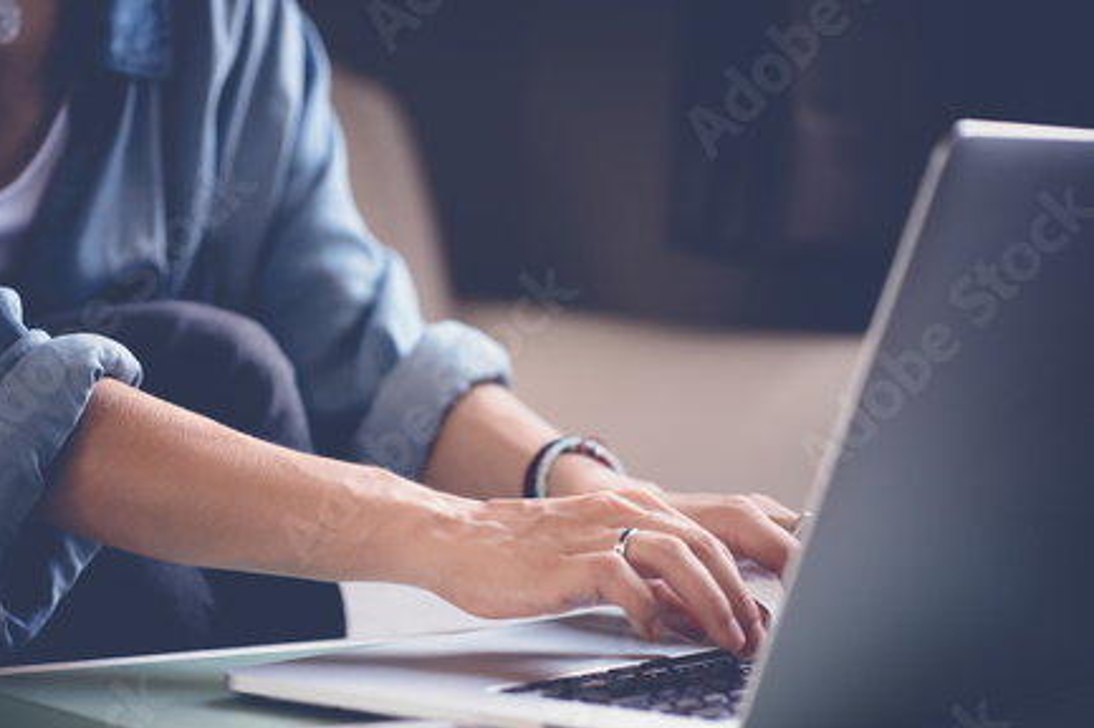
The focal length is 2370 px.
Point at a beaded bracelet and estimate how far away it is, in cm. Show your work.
Pixel: (557, 451)
Edge pixels: (524, 479), (605, 446)
Size in the image = sqrt((605 - 524)^2 + (479 - 446)^2) = 87 px
True size: about 4.9 cm
Distance = focal length * true size / size in the image = 2370 * 4.9 / 87 = 133.5 cm
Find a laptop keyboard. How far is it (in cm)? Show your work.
Pixel: (655, 686)
Edge pixels: (504, 691), (746, 681)
Size in the image = sqrt((746 - 504)^2 + (691 - 681)^2) = 242 px
True size: about 9.6 cm
Distance = focal length * true size / size in the image = 2370 * 9.6 / 242 = 94.0 cm
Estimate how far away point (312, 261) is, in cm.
152.8
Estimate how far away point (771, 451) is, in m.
1.994
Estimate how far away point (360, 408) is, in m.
1.464
